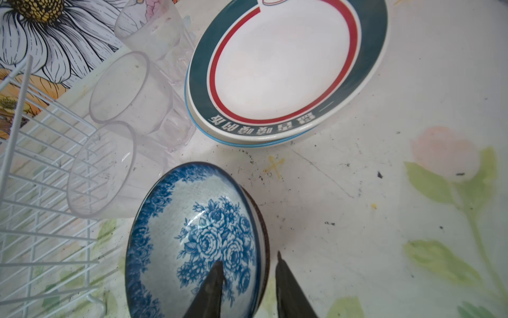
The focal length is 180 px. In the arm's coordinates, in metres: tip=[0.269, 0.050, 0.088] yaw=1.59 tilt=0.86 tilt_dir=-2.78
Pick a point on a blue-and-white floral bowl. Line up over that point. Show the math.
Blue-and-white floral bowl: pixel (197, 234)
Where the gripper would land: (250, 268)
Offset right in the picture ~ -0.066 m
Offset up in the picture ~ 0.017 m
Picture right, in the arm's axes = (cos(yaw), sin(yaw)) = (cos(1.59), sin(1.59)) = (-0.019, 1.000)
Picture up, in the arm's axes = (-sin(yaw), cos(yaw)) = (-1.000, -0.019)
Move = offset right * picture right + offset up * picture up = -0.066 * (-0.019, 1.000) + 0.017 * (-1.000, -0.019) = (-0.016, -0.066) m
Goal = tip + move = (0.269, 0.050) + (-0.016, -0.066) = (0.253, -0.016) m
Distance to move = sqrt((-0.016)**2 + (-0.066)**2) = 0.068 m
Lined up already (within 0.02 m)? 0.068 >= 0.02, so no
